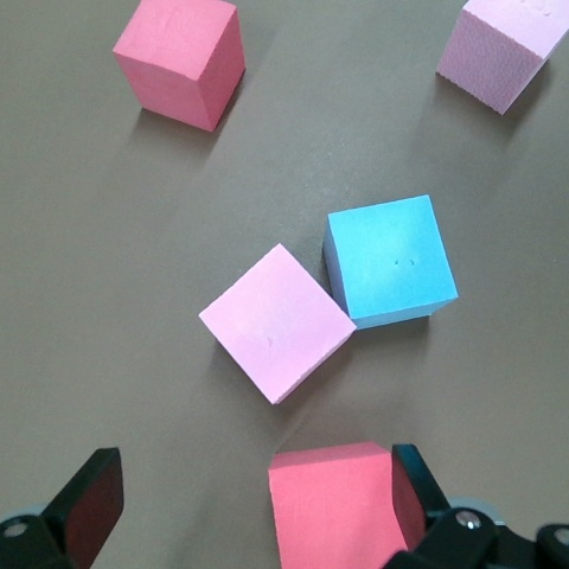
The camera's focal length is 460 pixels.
If we want the pink cube at x=275, y=338 and the light blue cube at x=391, y=260 less likely to touch, which way should the light blue cube at x=391, y=260 be nudged sideways in the picture, right or left? Right.
With a dark bar growing down from the image's top, would the red cube at x=338, y=504 stay uncovered longer than the light blue cube at x=391, y=260? Yes.
For someone opposite the camera, to bring the pink cube at x=275, y=338 closer to the light blue cube at x=391, y=260, should I say move it to your right or left? Left.
